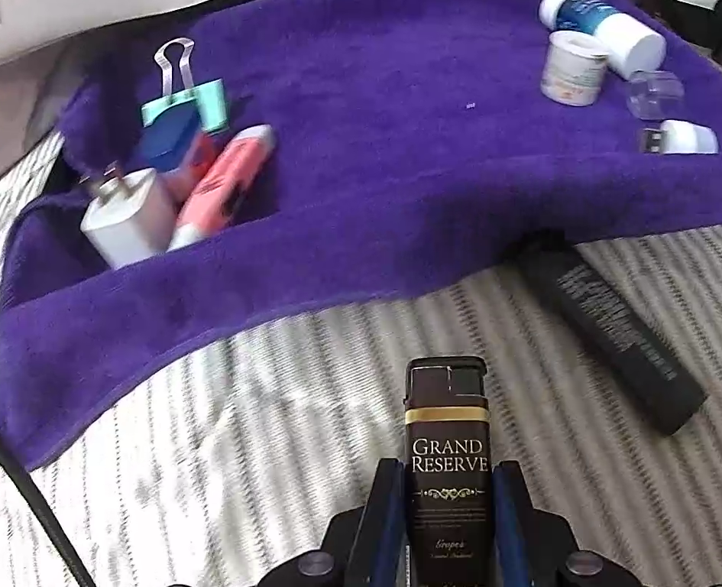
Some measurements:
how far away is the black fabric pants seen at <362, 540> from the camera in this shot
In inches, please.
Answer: not in this picture
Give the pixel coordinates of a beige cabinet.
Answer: not in frame
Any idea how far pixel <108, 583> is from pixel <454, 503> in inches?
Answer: 4.4
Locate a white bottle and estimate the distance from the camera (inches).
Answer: <607, 21>, 8.0 in
